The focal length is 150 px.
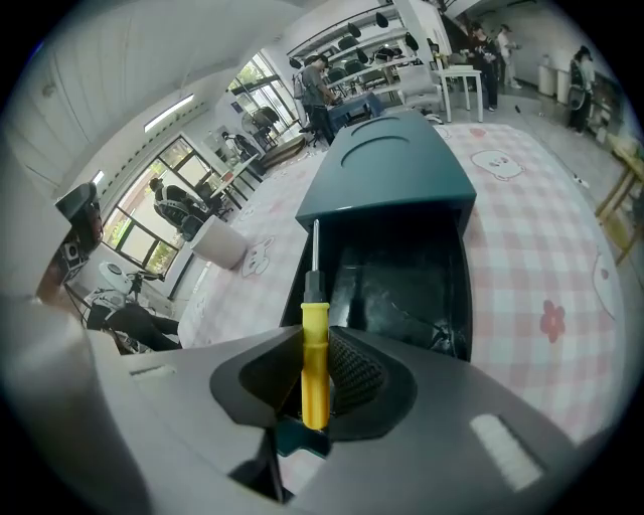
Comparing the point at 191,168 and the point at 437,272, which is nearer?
the point at 437,272

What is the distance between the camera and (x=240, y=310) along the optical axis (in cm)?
22.3

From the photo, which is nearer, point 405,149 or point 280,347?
point 280,347

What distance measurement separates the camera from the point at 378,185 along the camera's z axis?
0.113 m

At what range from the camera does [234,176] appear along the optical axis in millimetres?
1625

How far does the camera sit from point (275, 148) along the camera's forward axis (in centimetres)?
416.8

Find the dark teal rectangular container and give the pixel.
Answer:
(404, 262)

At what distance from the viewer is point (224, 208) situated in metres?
3.808

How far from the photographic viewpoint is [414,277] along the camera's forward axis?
0.392ft

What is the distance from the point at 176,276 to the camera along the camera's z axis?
3.538 metres

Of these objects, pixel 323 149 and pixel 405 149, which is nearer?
pixel 405 149

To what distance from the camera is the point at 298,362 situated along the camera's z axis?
9.3cm

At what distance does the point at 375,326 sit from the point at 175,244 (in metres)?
5.558

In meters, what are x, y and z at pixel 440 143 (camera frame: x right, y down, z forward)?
(0.115, -0.106, 0.102)

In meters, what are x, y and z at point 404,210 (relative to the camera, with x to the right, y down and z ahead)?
(0.061, -0.032, 0.099)

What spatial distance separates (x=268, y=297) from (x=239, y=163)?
7.346 feet

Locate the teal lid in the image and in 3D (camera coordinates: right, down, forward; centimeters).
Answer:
[386, 166], at (6.2, -8.1, 12.1)

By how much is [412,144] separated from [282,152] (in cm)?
447.0

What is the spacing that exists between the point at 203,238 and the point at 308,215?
212mm
